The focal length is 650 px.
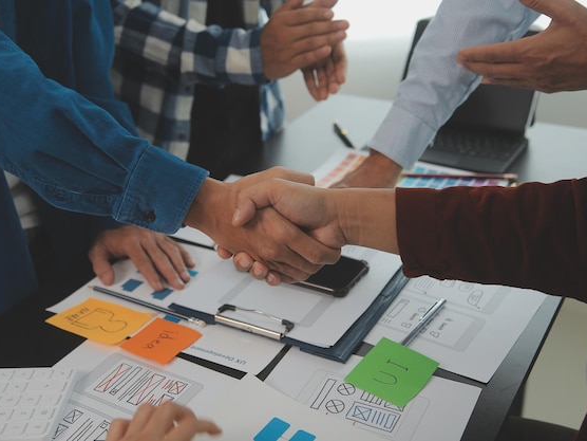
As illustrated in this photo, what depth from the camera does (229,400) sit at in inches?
32.5

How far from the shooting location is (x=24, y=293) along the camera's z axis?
1.15 m

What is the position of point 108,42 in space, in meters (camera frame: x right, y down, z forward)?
(-0.38, -0.36, 1.33)

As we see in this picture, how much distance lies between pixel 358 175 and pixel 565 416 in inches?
43.3

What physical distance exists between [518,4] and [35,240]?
1.05m

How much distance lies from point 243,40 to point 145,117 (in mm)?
334

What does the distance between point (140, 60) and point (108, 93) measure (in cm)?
30

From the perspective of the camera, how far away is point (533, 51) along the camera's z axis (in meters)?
1.09

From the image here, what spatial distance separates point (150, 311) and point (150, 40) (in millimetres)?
758

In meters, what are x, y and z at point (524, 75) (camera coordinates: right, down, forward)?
(0.40, -0.25, 1.13)

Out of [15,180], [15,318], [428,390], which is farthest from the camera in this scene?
[15,180]

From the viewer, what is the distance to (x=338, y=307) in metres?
1.00

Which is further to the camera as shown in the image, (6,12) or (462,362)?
(6,12)

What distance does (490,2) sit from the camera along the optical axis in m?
1.24

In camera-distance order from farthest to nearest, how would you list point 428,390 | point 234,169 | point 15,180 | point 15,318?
point 234,169, point 15,180, point 15,318, point 428,390

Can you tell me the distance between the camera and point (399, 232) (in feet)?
2.82

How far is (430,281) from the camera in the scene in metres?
1.09

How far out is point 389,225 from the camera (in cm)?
93

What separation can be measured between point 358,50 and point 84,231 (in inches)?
60.6

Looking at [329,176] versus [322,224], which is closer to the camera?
[322,224]

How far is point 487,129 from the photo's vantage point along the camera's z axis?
164cm

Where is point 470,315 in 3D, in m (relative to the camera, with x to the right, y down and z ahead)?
(0.27, 0.15, 1.01)

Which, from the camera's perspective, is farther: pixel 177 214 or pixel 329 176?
pixel 329 176
